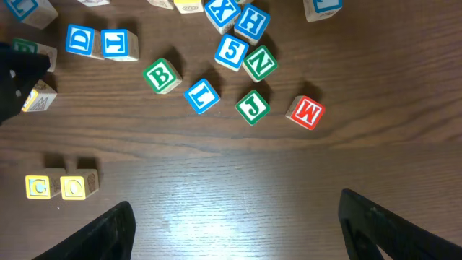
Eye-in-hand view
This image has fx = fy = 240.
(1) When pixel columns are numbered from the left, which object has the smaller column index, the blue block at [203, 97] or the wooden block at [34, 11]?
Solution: The wooden block.
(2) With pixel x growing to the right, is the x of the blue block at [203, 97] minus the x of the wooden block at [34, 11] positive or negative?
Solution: Positive.
